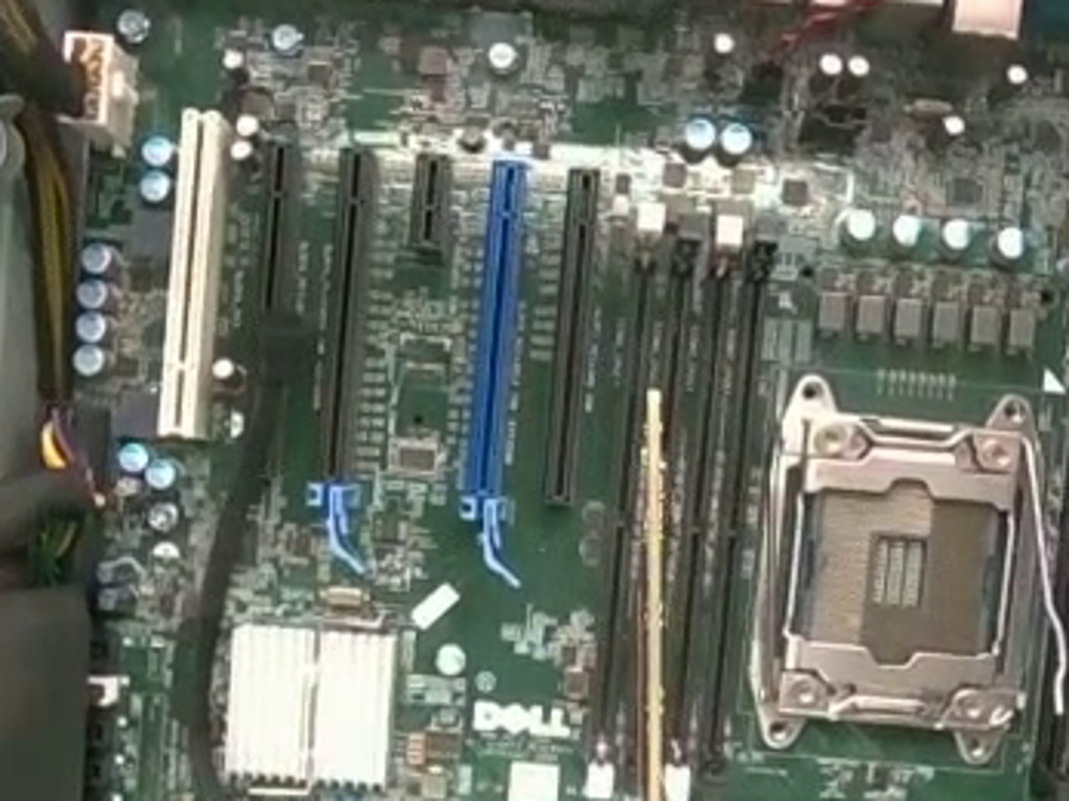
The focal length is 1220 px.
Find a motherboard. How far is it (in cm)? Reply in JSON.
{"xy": [845, 244], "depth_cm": 33.2}
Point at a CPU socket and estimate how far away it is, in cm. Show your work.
Pixel: (894, 589)
Edges: (884, 722), (909, 421)
Size in the image = √((909 - 884)² + (722 - 421)²) = 302 px
Physical size ≈ 8.3 cm
Distance from the camera = focal length · physical size / size in the image = 1220 · 8.3 / 302 = 33.5 cm
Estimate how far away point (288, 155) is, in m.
0.323
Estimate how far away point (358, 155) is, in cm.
32.3
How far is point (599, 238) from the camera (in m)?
0.332
